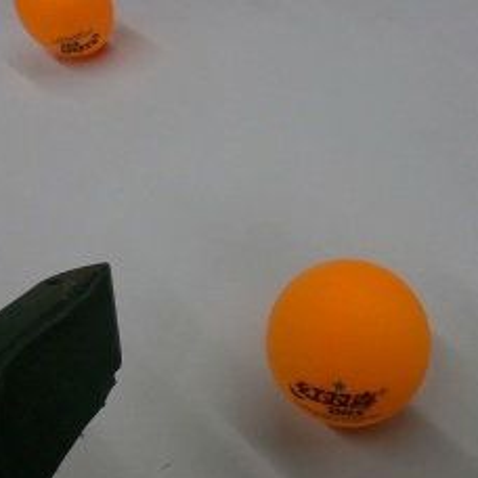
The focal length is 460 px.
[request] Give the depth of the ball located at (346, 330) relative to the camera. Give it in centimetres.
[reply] 9.6cm
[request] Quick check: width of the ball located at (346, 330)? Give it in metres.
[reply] 0.037m
